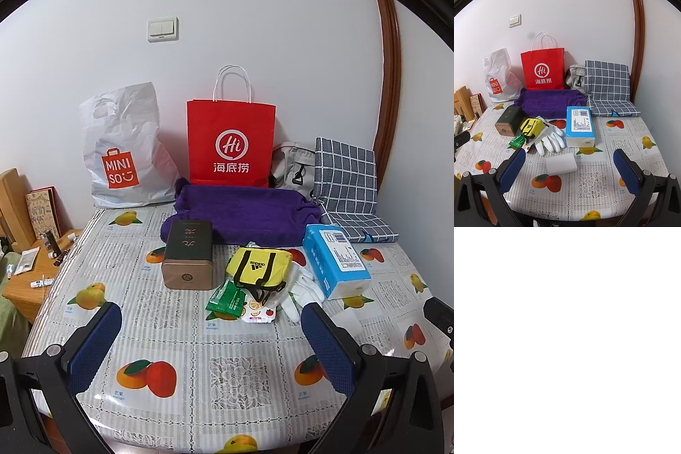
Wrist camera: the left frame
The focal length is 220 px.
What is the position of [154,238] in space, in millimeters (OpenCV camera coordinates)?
(-159, 25, 457)

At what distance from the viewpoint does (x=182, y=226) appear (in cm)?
39.5

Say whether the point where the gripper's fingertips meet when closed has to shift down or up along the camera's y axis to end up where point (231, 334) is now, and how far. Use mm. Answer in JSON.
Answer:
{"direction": "down", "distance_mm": 114}

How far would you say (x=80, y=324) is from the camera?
0.261 m

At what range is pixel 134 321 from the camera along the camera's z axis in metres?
0.289

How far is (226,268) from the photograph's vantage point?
40.3 centimetres

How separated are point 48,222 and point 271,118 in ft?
2.918

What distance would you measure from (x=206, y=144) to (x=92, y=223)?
369 millimetres

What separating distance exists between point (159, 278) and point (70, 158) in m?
0.605

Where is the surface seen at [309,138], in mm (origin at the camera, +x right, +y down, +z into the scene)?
(291, -310, 667)

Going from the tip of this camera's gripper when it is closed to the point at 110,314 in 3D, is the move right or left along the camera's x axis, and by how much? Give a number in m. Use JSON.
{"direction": "left", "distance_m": 0.046}

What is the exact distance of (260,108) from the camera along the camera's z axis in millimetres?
493

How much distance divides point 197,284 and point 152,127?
1.173 ft

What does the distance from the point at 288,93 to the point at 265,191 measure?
1.125 feet

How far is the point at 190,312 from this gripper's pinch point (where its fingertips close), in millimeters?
217

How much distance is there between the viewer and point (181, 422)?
17.6 centimetres

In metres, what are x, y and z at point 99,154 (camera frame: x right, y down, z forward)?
(-0.308, -0.185, 0.439)

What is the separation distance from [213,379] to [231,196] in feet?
1.537

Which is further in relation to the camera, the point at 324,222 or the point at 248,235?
the point at 324,222

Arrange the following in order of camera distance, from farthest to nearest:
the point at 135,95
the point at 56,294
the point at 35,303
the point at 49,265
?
the point at 49,265 > the point at 35,303 > the point at 135,95 > the point at 56,294

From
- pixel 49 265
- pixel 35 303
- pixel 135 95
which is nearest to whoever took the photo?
pixel 135 95

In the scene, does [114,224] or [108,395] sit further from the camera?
[114,224]

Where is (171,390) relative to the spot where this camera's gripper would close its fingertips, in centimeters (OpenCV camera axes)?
(-5.9, 16.7, 8.3)

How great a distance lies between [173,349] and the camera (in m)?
0.262

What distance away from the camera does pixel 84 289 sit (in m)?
0.323

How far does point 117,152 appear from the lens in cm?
43.0

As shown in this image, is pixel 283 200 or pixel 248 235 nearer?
pixel 248 235
